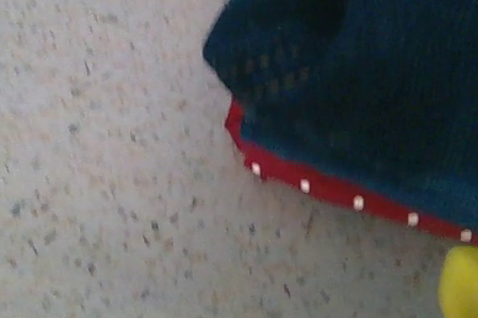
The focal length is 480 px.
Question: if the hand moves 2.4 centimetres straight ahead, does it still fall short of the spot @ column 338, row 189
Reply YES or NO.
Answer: YES.

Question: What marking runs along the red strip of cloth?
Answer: a row of white dots

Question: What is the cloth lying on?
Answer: a pale speckled surface

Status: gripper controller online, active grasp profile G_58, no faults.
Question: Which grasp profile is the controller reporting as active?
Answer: The active grasp profile is G_58.

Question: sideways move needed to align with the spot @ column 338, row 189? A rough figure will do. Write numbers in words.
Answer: Right by four centimetres.

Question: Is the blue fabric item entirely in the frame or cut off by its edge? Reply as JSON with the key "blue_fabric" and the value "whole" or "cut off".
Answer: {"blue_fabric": "cut off"}

